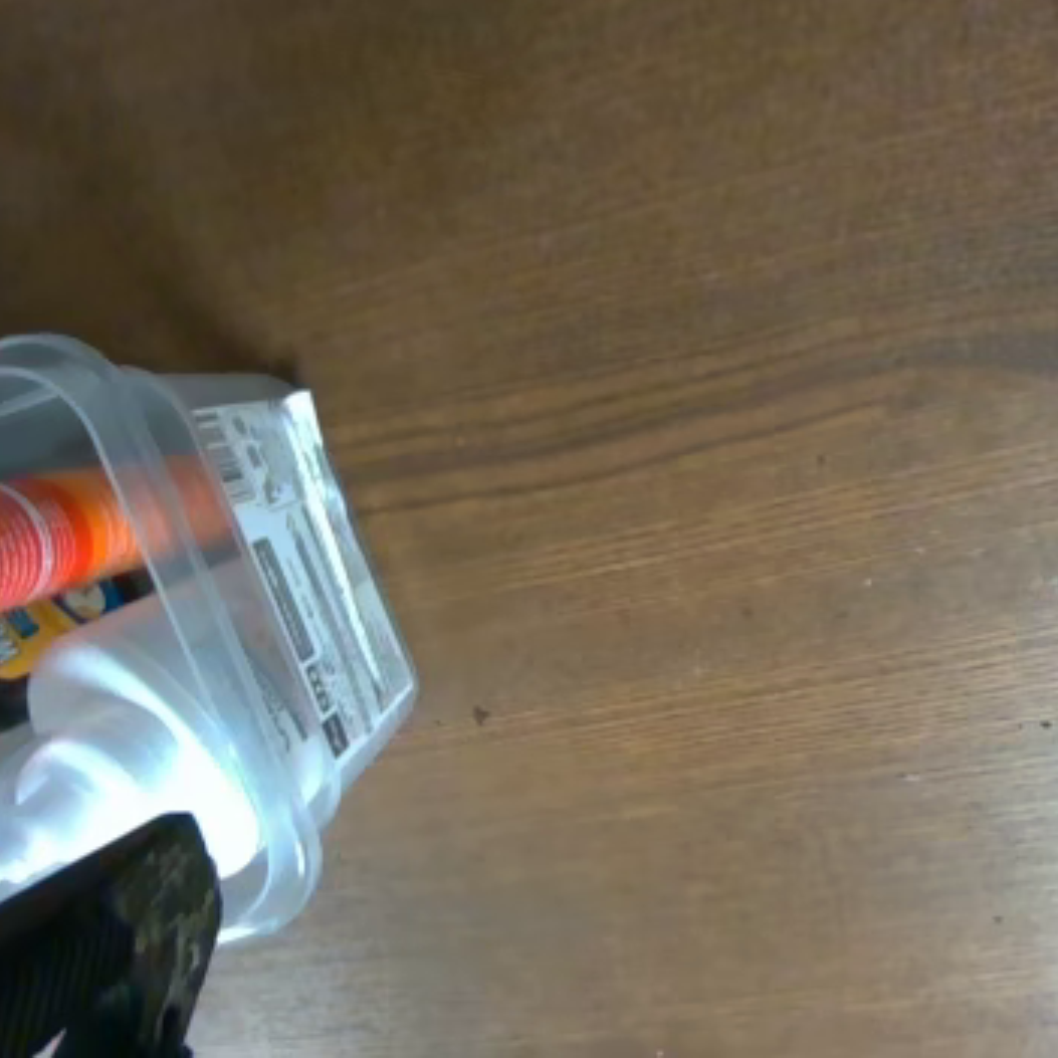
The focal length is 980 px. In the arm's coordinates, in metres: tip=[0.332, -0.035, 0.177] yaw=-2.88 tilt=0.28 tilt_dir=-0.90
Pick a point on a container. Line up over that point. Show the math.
Container: pixel (233, 685)
Spot straight below the gripper: (749, 523)
Gap right in the picture ≈ -0.106 m
Gap up in the picture ≈ -0.022 m
Picture right, in the arm's axes = (cos(yaw), sin(yaw)) = (cos(-2.88), sin(-2.88)) = (-0.966, -0.259)
Picture up, in the arm's axes = (-sin(yaw), cos(yaw)) = (0.259, -0.966)
Move = gap right × picture right + gap up × picture up = -0.106 × (-0.966, -0.259) + (-0.022) × (0.259, -0.966) = (0.097, 0.049) m
New position = tip + move = (0.332, -0.035) + (0.097, 0.049) = (0.429, 0.014) m
Length of the move = √(0.097² + 0.049²) = 0.109 m
Lined up to begin with (within 0.02 m)? 0.109 ≥ 0.02, so no
